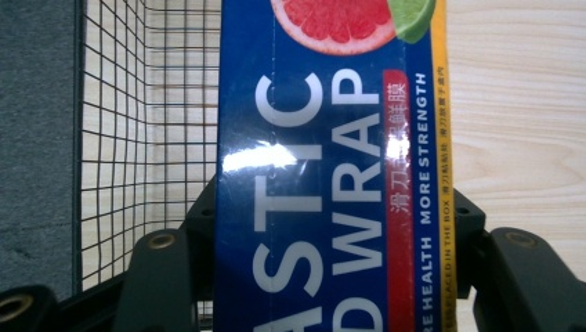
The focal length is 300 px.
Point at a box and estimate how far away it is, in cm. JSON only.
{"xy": [336, 259], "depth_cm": 6.7}
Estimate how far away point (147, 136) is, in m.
0.201
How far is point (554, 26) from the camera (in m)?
0.230
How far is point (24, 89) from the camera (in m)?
0.826
